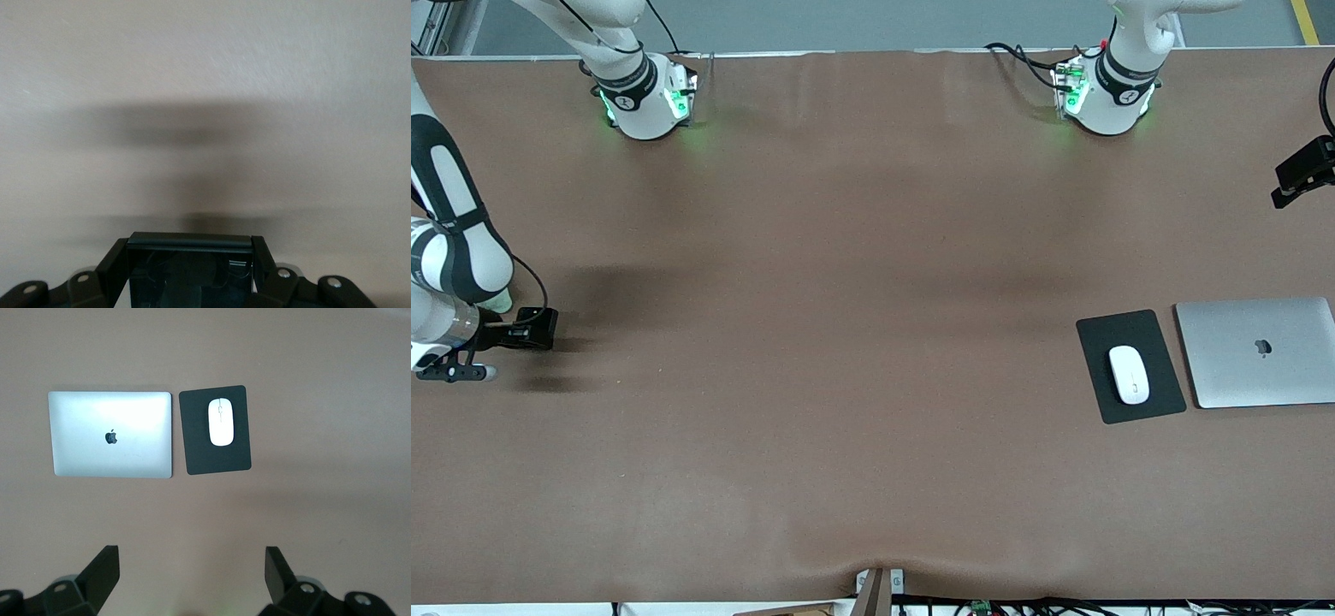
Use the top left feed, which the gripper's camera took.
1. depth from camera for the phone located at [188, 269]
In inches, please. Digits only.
5.3
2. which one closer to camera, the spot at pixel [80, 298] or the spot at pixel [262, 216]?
spot at pixel [80, 298]
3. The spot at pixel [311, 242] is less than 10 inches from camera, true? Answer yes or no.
yes
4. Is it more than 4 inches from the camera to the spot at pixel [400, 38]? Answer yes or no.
yes
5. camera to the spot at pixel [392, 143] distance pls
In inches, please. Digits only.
6.0
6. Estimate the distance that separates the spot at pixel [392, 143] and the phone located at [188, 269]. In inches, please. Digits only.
5.7
